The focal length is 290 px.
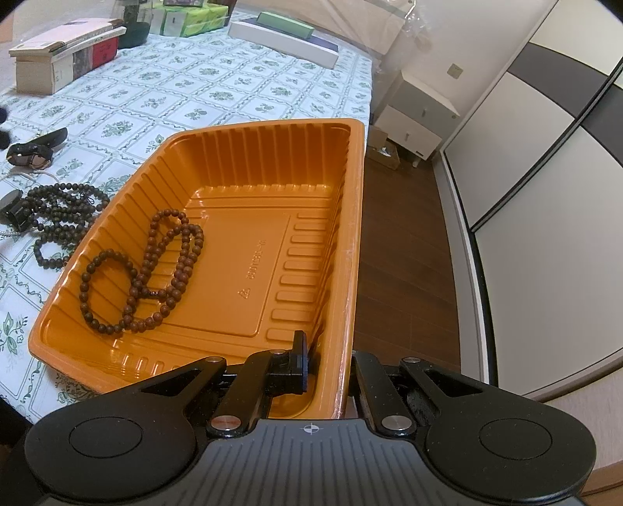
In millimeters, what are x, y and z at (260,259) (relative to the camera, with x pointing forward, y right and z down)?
(239, -42, -8)

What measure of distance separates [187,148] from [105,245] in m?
0.147

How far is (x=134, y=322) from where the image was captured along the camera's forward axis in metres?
0.199

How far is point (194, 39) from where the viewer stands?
583 millimetres

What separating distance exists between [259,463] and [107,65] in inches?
29.99

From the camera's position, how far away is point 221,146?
0.280 metres

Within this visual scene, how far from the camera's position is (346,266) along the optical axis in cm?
14.1

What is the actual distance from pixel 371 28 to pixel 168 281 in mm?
1866

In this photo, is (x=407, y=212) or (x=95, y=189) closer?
(x=95, y=189)

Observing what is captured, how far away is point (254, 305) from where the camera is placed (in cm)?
21.4

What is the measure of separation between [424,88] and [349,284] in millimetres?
1837

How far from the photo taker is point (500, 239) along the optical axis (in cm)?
110.2

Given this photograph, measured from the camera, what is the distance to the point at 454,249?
137.5 cm

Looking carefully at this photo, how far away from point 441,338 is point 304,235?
1.025m

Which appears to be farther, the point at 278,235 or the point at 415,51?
the point at 415,51

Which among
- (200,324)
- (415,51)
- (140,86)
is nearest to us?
(200,324)

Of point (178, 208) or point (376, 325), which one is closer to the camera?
point (178, 208)

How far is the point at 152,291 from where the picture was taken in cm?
21.7

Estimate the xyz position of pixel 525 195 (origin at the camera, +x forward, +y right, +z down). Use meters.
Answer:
(0.996, 0.942, -0.323)

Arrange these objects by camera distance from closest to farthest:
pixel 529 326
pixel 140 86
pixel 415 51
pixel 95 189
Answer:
pixel 95 189 → pixel 140 86 → pixel 529 326 → pixel 415 51

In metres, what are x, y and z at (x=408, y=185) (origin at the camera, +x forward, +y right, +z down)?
(1.598, 0.571, -0.488)

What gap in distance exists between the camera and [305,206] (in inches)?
10.84

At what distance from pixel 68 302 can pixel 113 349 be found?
54 mm
